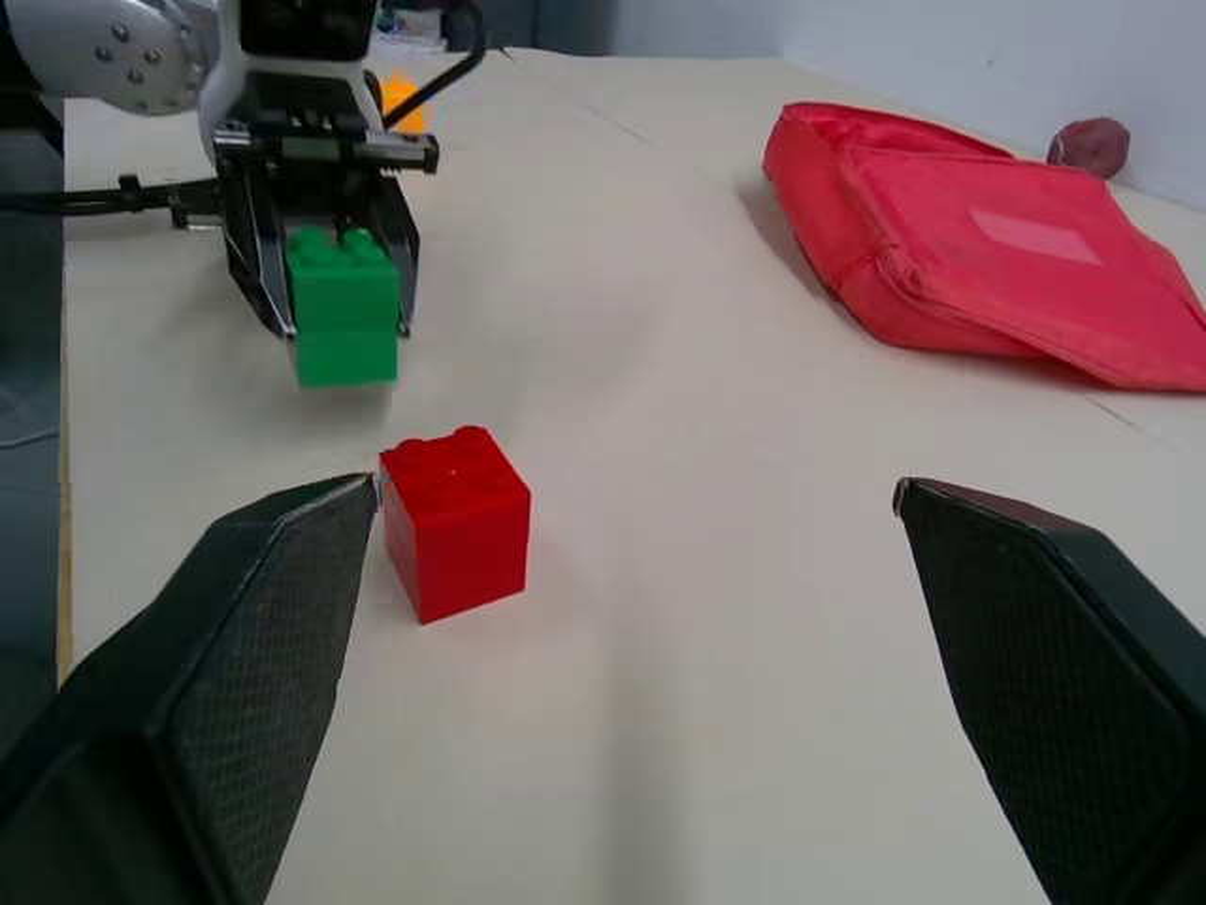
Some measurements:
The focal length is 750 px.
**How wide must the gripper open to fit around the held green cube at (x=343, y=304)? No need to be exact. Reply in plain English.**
Approximately 31 millimetres.

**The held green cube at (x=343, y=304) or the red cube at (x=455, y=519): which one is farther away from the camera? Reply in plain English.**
The held green cube is deeper.

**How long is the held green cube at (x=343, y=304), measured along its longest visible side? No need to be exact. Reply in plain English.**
Estimated 45 millimetres.

